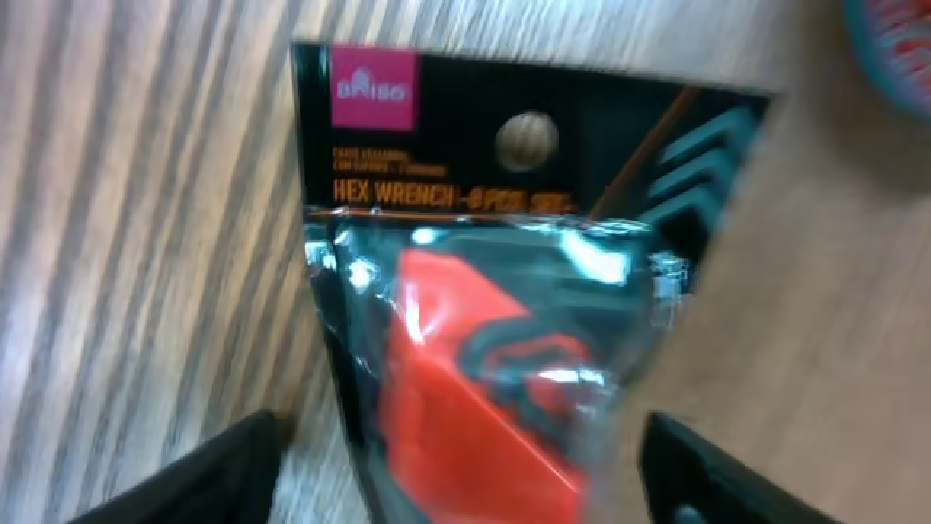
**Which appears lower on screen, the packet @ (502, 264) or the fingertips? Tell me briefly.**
The fingertips are lower in the photo.

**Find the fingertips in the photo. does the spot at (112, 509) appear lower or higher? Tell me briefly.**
In the photo, the spot at (112, 509) appears lower than the fingertips.

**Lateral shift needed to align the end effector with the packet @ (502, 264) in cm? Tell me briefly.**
About 0.8 centimetres right, I think.

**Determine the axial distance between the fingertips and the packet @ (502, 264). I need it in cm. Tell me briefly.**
Roughly 1.0 centimetres.

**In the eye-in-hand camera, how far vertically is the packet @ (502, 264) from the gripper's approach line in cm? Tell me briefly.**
Estimate: 3.3 centimetres up.

